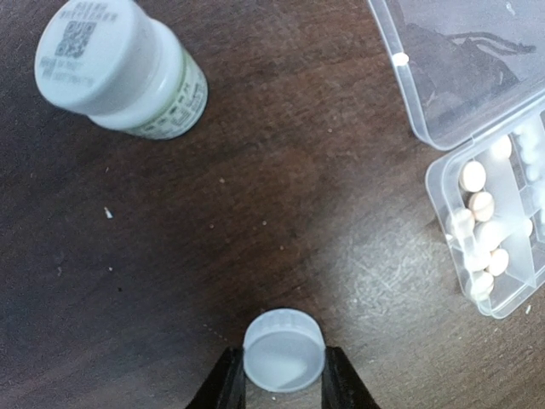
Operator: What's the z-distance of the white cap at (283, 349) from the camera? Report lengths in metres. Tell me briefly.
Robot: Estimated at 0.086 m.
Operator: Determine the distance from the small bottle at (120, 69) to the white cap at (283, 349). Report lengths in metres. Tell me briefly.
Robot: 0.088 m or so.
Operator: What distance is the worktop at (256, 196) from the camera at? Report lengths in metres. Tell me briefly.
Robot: Somewhere near 0.093 m.
